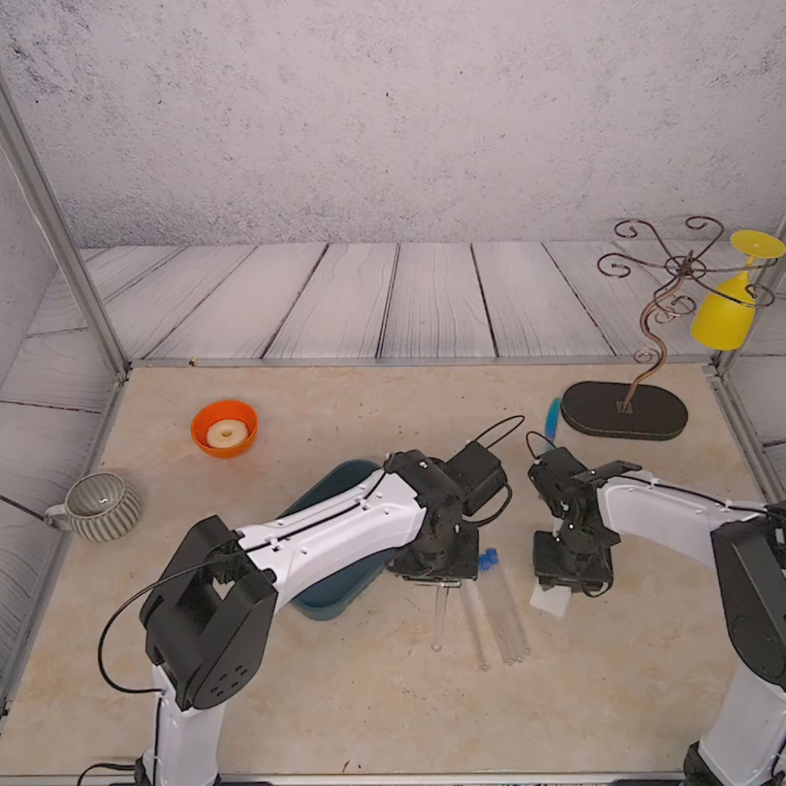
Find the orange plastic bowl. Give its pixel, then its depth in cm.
(224, 429), 108.6 cm
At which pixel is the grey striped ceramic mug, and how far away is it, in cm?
(99, 506), 102.1 cm
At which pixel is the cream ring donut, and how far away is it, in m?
(229, 432), 1.083 m
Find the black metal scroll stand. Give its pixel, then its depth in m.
(608, 410), 1.139 m
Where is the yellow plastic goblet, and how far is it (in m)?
(712, 318), 0.960 m
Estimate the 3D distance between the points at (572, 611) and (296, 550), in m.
0.544
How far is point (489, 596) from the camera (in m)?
0.924
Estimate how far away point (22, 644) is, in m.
0.930
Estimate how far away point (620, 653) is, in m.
0.880
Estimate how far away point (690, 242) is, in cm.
108.2
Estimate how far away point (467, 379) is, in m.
1.218
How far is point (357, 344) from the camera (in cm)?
124.2
